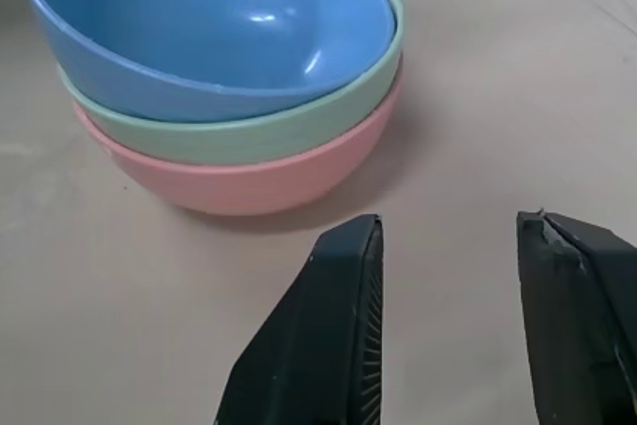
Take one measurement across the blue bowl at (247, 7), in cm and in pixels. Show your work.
Real span ≈ 13.1 cm
Endpoints: (34, 7), (390, 7)
Apparent span = 390 − 34 = 356 px
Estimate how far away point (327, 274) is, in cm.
7.4
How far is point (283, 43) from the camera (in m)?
0.283
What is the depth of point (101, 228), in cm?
26.2
